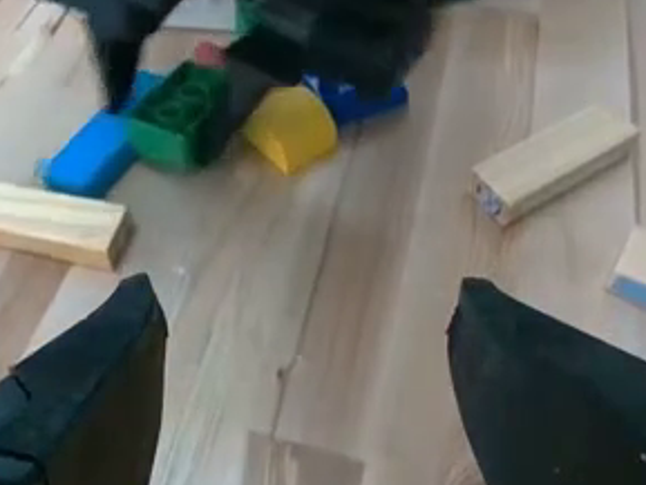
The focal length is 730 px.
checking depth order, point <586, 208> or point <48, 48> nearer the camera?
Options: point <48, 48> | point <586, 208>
point <586, 208>
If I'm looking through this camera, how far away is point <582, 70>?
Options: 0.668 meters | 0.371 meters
0.371 meters
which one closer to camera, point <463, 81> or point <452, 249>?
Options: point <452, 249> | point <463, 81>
point <452, 249>
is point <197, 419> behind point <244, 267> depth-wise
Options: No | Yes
No
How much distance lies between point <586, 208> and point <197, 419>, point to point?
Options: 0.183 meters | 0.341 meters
0.183 meters
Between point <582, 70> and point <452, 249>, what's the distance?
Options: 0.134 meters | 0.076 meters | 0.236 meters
0.134 meters
